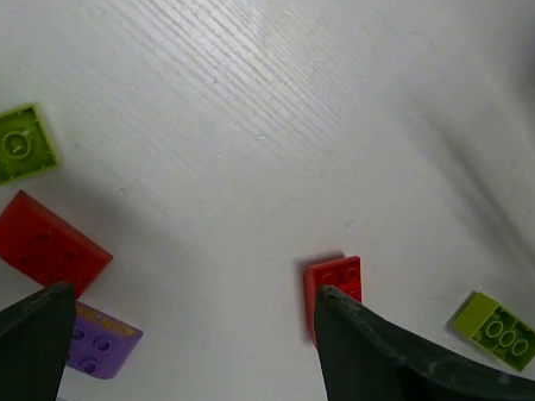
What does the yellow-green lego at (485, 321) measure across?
3.0 cm.

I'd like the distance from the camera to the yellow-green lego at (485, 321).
32.1 cm.

